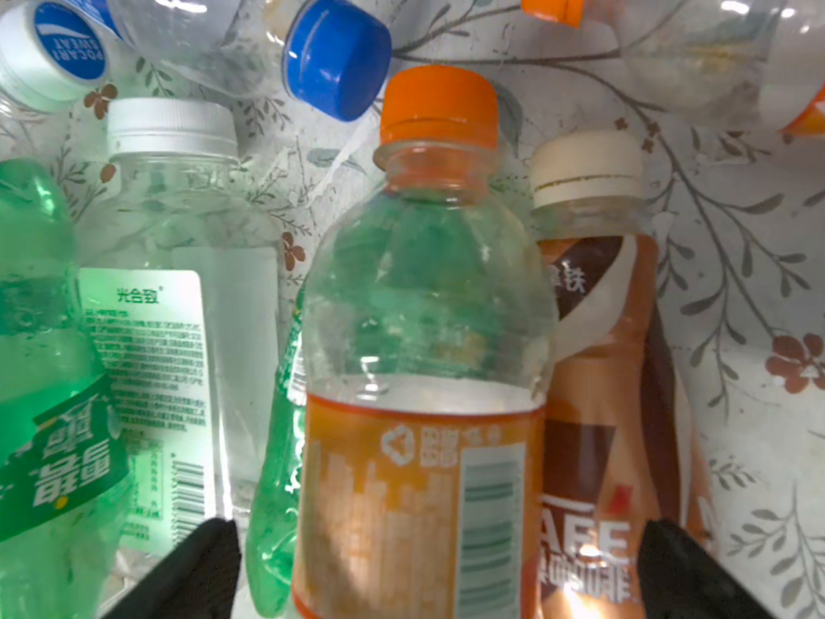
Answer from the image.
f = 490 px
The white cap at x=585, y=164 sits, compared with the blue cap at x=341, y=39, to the right in the photo.
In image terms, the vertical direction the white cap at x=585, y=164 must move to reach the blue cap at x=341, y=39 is up.
